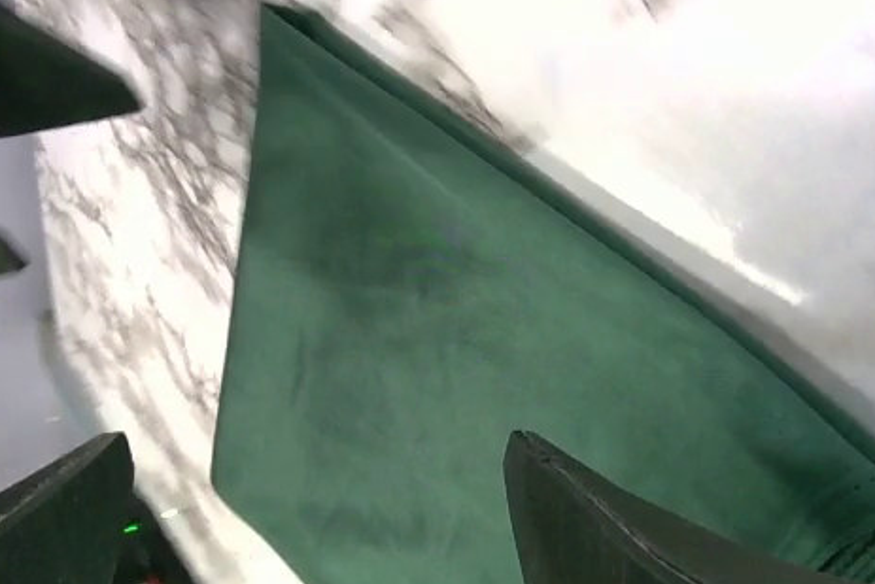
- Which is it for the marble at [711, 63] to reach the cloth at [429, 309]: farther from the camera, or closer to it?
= farther
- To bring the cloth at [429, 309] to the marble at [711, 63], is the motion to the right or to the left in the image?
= right
